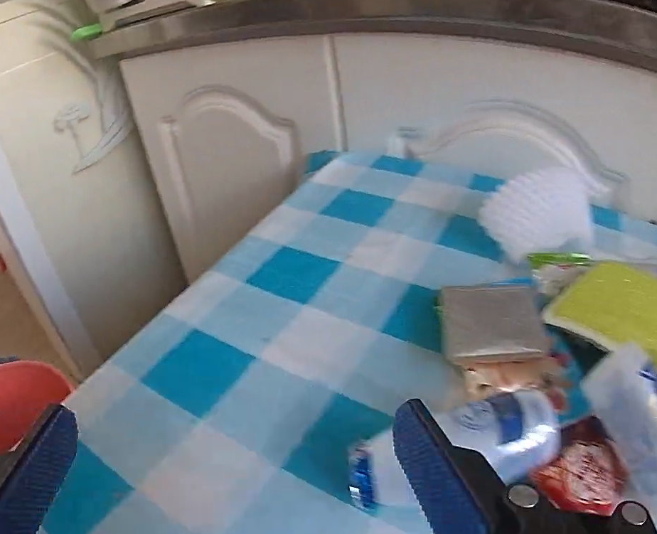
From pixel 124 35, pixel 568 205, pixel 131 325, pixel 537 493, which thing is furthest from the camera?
pixel 131 325

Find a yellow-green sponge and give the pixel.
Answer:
(642, 323)

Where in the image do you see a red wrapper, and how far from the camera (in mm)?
[580,470], 172 mm

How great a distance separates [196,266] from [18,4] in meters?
0.623

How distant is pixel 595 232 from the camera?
359 mm

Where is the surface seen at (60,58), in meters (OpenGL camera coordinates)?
(-0.452, 0.383, -0.605)

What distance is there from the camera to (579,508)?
15.9 cm

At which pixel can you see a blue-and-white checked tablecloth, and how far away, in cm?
(236,331), 28.7 cm

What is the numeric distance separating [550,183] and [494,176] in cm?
15.1

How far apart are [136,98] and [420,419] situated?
73.0 cm

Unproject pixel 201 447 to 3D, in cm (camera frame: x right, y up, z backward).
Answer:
(-6.6, -9.8, -21.6)

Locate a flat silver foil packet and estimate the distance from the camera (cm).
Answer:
(488,320), 25.1 cm

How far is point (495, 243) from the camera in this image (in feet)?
1.158

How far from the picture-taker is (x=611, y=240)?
350 mm

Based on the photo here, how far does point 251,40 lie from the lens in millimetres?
502

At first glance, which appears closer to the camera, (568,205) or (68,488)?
(68,488)

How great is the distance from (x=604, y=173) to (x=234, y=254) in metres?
0.383

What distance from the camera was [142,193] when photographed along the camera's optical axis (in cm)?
84.6

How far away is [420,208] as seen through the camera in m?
0.402

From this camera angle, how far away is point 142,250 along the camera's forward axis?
2.895ft

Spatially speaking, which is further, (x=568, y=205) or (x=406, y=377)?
(x=568, y=205)

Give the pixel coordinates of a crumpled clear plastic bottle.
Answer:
(513, 437)
